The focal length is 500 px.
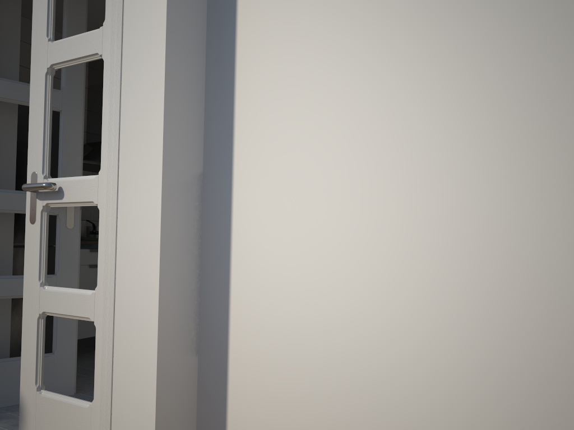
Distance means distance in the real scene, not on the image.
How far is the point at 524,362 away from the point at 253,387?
33.6 inches

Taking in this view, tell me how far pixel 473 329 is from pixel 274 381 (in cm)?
66

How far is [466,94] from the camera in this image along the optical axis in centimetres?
137

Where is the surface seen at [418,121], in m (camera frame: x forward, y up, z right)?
(1.44, 0.33, 0.38)

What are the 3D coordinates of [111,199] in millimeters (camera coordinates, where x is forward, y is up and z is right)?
(1750, 125, -617)

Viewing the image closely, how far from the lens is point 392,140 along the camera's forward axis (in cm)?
147

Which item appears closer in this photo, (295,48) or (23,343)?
(295,48)

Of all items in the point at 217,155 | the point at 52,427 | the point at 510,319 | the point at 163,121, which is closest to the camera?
the point at 510,319

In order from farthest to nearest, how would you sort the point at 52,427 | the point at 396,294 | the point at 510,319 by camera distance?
the point at 52,427
the point at 396,294
the point at 510,319

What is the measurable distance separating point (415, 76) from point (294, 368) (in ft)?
3.19

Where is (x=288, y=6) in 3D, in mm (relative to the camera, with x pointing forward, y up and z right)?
(1662, 762, 5)

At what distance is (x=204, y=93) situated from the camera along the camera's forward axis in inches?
71.9

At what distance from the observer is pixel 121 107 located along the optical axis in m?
1.75

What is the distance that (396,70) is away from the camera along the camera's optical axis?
1473 millimetres

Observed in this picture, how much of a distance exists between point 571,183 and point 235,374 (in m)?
1.18

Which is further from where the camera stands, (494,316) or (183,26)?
(183,26)

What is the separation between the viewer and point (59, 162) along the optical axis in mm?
2709

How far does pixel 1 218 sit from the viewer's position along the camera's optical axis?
8.70 feet

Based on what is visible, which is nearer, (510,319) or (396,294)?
(510,319)

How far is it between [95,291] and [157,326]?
0.40 metres

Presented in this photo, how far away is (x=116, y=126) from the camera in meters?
1.75

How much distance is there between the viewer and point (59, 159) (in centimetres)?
271

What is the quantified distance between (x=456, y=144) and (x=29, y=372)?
6.08 ft
